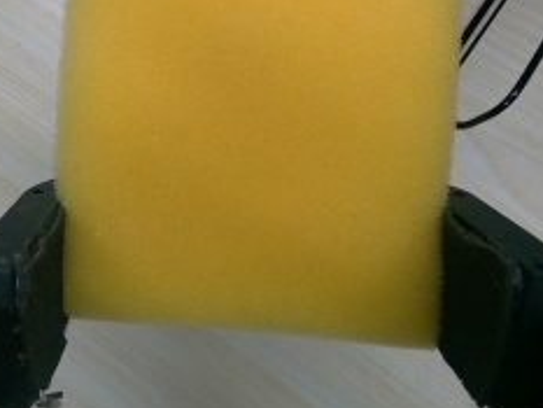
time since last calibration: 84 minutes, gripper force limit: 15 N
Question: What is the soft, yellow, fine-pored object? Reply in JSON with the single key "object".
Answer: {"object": "sponge"}

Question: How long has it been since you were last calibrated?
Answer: 84 minutes

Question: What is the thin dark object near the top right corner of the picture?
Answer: A black cable

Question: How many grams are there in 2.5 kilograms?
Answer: There are 2,500 grams in 2.5 kilograms.

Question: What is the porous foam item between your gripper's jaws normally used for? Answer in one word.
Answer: Cleaning

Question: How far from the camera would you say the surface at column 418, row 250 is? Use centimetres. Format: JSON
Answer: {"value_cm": 8.8}

